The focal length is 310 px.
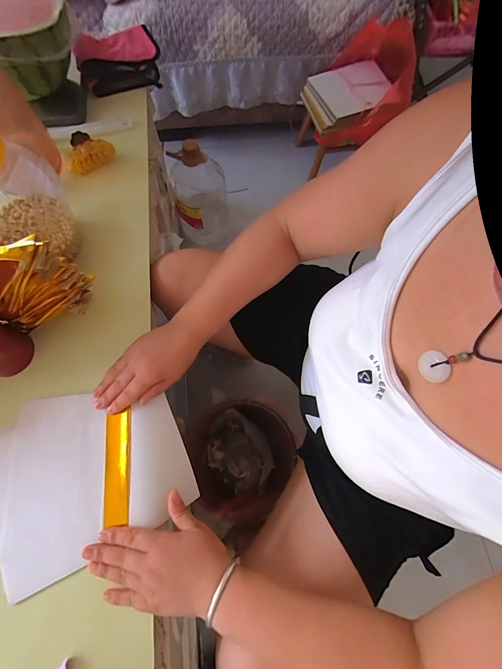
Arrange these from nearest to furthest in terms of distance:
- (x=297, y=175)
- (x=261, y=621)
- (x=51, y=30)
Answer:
(x=261, y=621) → (x=51, y=30) → (x=297, y=175)

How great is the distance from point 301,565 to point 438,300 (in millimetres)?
366

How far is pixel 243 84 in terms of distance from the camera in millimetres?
1018

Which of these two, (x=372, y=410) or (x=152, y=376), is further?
(x=152, y=376)

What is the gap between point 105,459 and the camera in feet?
1.34

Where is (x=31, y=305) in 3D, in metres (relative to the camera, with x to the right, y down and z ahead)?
(-0.297, -0.039, 0.415)

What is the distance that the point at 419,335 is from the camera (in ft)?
0.84

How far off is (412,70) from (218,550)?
1.23 m

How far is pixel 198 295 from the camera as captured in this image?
421 millimetres

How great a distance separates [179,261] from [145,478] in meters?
0.33

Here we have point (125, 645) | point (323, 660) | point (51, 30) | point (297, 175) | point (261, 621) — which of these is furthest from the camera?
point (297, 175)

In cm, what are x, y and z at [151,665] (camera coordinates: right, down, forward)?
(-10.8, 35.7, 33.0)

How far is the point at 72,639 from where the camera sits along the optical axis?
1.132ft

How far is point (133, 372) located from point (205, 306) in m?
0.13

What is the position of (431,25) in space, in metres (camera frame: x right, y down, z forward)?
(0.587, -1.005, 0.995)

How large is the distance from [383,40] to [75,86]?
0.92 metres

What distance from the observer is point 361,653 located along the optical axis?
27.2cm

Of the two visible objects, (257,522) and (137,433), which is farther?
(257,522)

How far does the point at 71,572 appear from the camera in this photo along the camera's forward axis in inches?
14.32

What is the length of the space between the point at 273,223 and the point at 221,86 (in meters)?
0.90

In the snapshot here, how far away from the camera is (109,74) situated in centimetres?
59.2

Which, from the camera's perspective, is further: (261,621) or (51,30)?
(51,30)

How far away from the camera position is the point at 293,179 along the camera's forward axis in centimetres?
119.6
